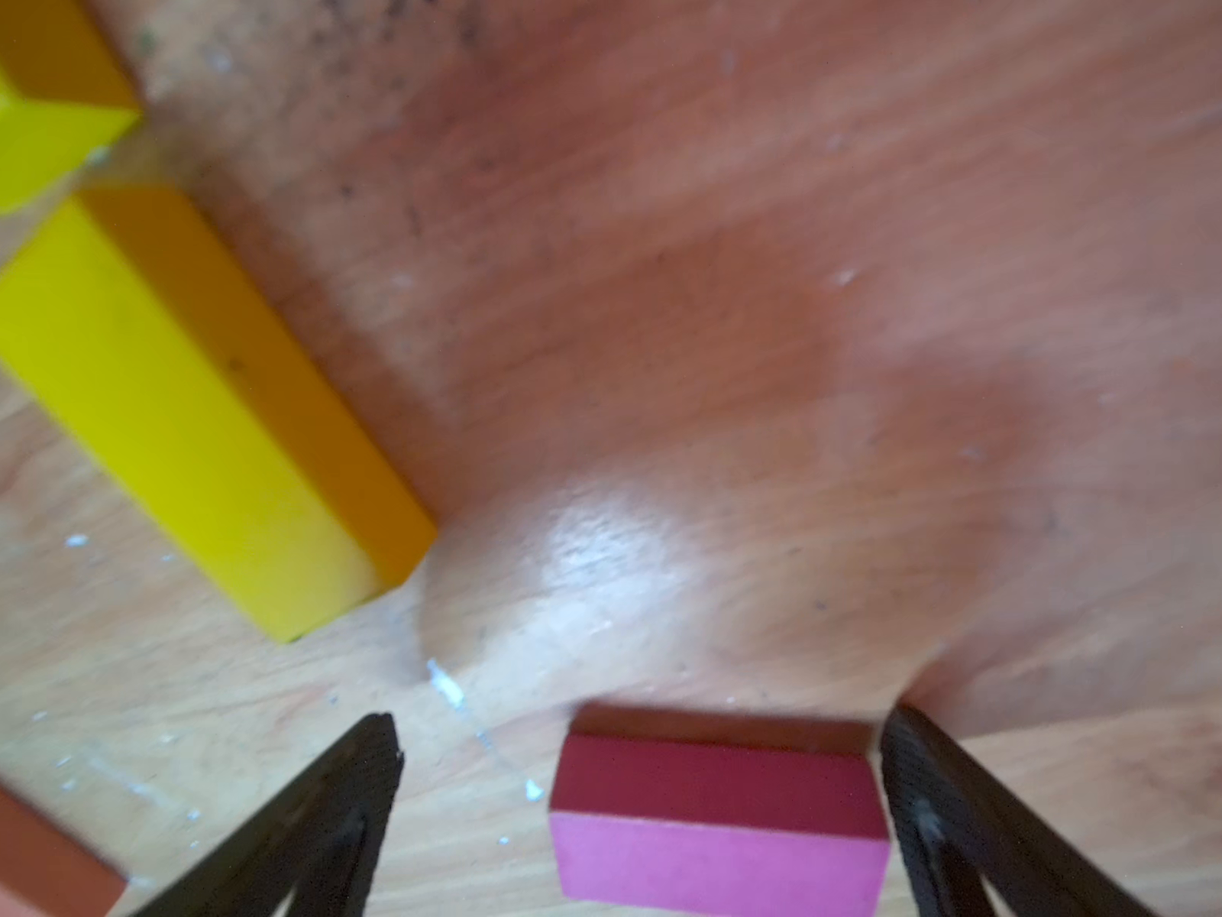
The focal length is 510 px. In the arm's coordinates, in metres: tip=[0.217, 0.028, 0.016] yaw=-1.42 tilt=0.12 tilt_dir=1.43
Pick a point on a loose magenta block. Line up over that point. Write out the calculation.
Loose magenta block: at (717, 826)
Where the gripper would land: (650, 707)
Offset right in the picture ≈ 0.014 m
Offset up in the picture ≈ -0.011 m
Picture right, in the arm's axes = (cos(yaw), sin(yaw)) = (cos(-1.42), sin(-1.42)) = (0.150, -0.989)
Picture up, in the arm's axes = (-sin(yaw), cos(yaw)) = (0.989, 0.150)
Move = offset right × picture right + offset up × picture up = 0.014 × (0.150, -0.989) + (-0.011) × (0.989, 0.150) = (-0.009, -0.015) m
Target = tip + move = (0.217, 0.028) + (-0.009, -0.015) = (0.208, 0.013) m
Length of the move = √((-0.009)² + (-0.015)²) = 0.017 m
Already lined up (within 0.02 m)? 0.017 < 0.02, so yes
